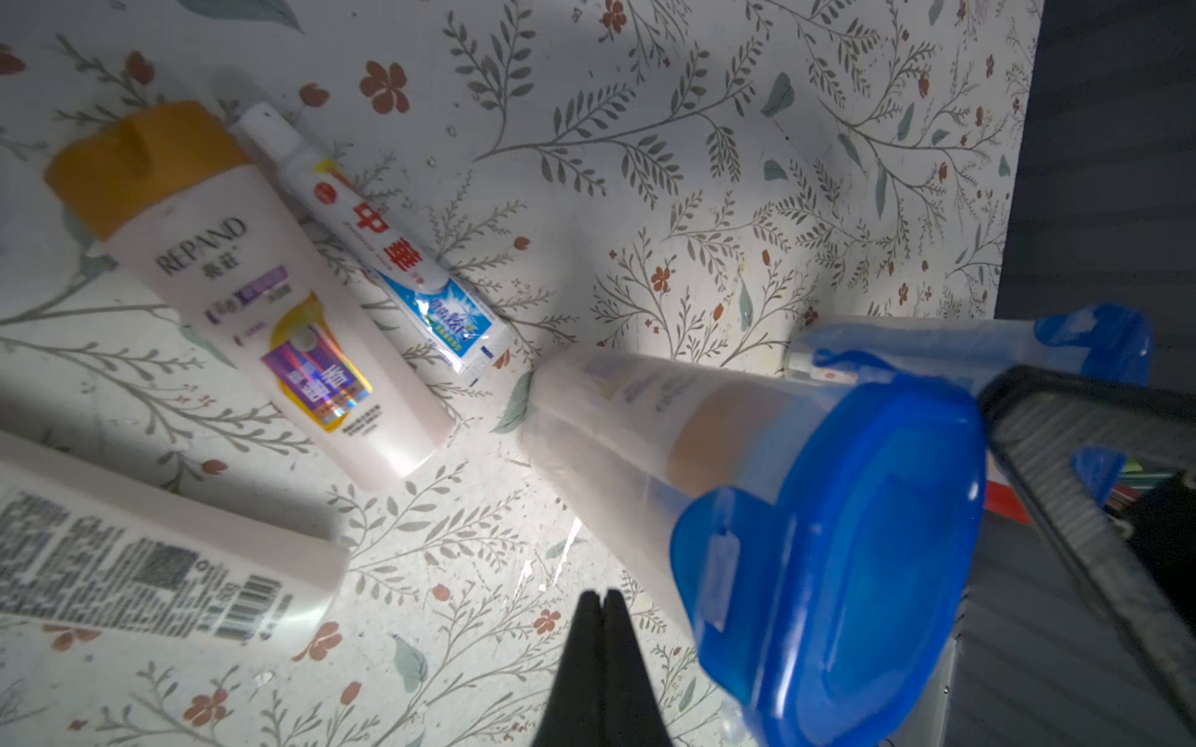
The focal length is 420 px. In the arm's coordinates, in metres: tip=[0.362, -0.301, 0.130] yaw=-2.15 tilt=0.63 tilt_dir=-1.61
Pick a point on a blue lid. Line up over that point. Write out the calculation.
Blue lid: pixel (820, 584)
Where the gripper would land: (465, 460)
Gap right in the picture ≈ 0.022 m
Gap up in the picture ≈ 0.020 m, ignoring height (the point only appears below the landing spot because of the viewpoint)
Picture right, in the arm's axes = (cos(yaw), sin(yaw)) = (cos(-2.15), sin(-2.15)) = (-0.547, -0.837)
Picture up, in the arm's axes = (-sin(yaw), cos(yaw)) = (0.837, -0.547)
Move = gap right × picture right + gap up × picture up = 0.022 × (-0.547, -0.837) + 0.020 × (0.837, -0.547) = (0.005, -0.029) m
New position = tip + move = (0.362, -0.301) + (0.005, -0.029) = (0.367, -0.330) m
Distance to move = √(0.005² + (-0.029)²) = 0.029 m
Lined up to begin with (within 0.02 m)? 0.029 ≥ 0.02, so no
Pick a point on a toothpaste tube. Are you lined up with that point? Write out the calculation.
Toothpaste tube: pixel (450, 315)
Where the gripper would land: (465, 460)
Gap right in the picture ≈ -0.005 m
Gap up in the picture ≈ 0.061 m
Picture right, in the arm's axes = (cos(yaw), sin(yaw)) = (cos(-2.15), sin(-2.15)) = (-0.547, -0.837)
Picture up, in the arm's axes = (-sin(yaw), cos(yaw)) = (0.837, -0.547)
Move = gap right × picture right + gap up × picture up = -0.005 × (-0.547, -0.837) + 0.061 × (0.837, -0.547) = (0.054, -0.029) m
New position = tip + move = (0.362, -0.301) + (0.054, -0.029) = (0.416, -0.330) m
Distance to move = √(0.054² + (-0.029)²) = 0.061 m
Lined up (within 0.02 m)? 0.061 ≥ 0.02, so no
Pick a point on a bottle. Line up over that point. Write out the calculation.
Bottle: pixel (159, 182)
Where the gripper would land: (465, 460)
Gap right in the picture ≈ -0.080 m
Gap up in the picture ≈ 0.095 m
Picture right, in the arm's axes = (cos(yaw), sin(yaw)) = (cos(-2.15), sin(-2.15)) = (-0.547, -0.837)
Picture up, in the arm's axes = (-sin(yaw), cos(yaw)) = (0.837, -0.547)
Move = gap right × picture right + gap up × picture up = -0.080 × (-0.547, -0.837) + 0.095 × (0.837, -0.547) = (0.123, 0.015) m
New position = tip + move = (0.362, -0.301) + (0.123, 0.015) = (0.485, -0.286) m
Distance to move = √(0.123² + 0.015²) = 0.124 m
Lined up to begin with (within 0.02 m)? 0.124 ≥ 0.02, so no
